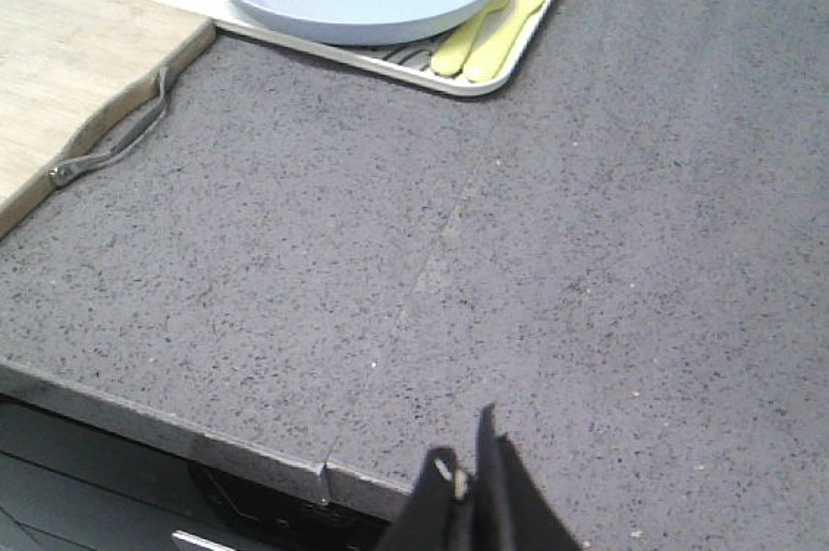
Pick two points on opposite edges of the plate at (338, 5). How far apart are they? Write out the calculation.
Real span: about 16.9 cm
Opposite edges: (236, 6), (481, 6)
Span in pixels = 481 - 236 = 245 px
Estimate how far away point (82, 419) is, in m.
0.362
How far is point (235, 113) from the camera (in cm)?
47.5
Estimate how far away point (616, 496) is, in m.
0.327
